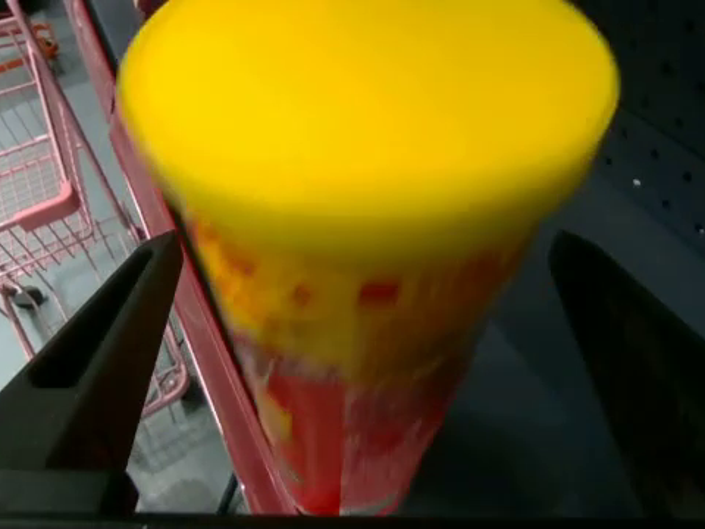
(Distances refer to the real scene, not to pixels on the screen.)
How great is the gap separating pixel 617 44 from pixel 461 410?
0.256m

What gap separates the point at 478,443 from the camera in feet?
0.802

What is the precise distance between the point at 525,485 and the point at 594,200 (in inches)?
8.47

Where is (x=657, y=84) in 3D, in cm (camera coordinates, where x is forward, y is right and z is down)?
(30.9, 18.8, -11.2)

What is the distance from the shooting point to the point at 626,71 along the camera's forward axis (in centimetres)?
32.4

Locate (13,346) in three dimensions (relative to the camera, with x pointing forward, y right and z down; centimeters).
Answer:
(134.4, -97.8, 23.6)

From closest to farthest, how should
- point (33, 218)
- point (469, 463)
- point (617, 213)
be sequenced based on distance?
point (469, 463) → point (617, 213) → point (33, 218)

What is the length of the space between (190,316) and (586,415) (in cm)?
22.7

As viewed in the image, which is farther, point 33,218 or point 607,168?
point 33,218

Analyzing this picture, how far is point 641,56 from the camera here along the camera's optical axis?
31.1 centimetres

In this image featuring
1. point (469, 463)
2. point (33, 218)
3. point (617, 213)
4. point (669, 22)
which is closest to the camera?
point (469, 463)

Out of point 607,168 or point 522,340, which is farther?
point 607,168

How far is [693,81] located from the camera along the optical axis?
0.950 ft

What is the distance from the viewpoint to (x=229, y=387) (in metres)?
0.262

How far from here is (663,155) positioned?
1.060 ft

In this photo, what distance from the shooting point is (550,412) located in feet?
0.834

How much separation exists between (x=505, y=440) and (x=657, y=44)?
250mm

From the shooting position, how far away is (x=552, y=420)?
25.2 centimetres

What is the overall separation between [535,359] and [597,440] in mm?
48

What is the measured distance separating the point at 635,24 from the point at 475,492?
0.954 feet

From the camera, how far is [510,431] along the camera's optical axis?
0.248m

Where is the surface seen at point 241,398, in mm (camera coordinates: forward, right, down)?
(256, -59, 72)

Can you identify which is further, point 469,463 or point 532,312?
point 532,312
